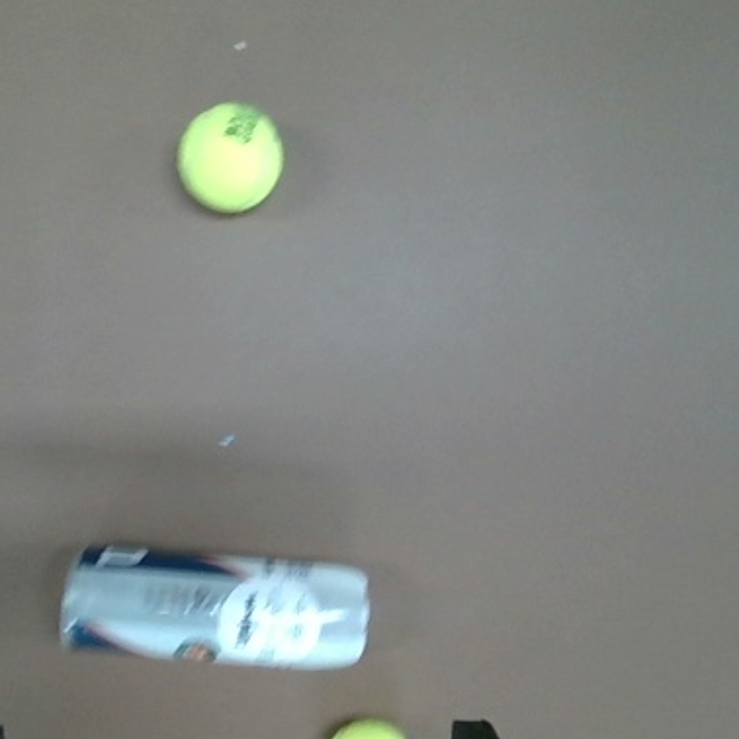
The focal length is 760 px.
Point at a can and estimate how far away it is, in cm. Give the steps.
Position in the image: (133, 601)
Endpoints: (66, 595), (368, 620)
Span in the image = sqrt((368 - 66)^2 + (620 - 595)^2) = 303 px
Actual span: about 21.0 cm
Distance from the camera = focal length * actual span / span in the image = 760 * 21.0 / 303 = 52.7 cm
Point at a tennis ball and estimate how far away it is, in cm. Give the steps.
Position in the image: (229, 161)
Endpoints: (230, 102), (230, 212)
Span in the image = 212 - 102 = 110 px
Actual span: about 6.9 cm
Distance from the camera = focal length * actual span / span in the image = 760 * 6.9 / 110 = 47.7 cm
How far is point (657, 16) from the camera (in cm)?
54.2
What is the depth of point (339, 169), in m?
0.55
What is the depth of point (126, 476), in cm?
57.7
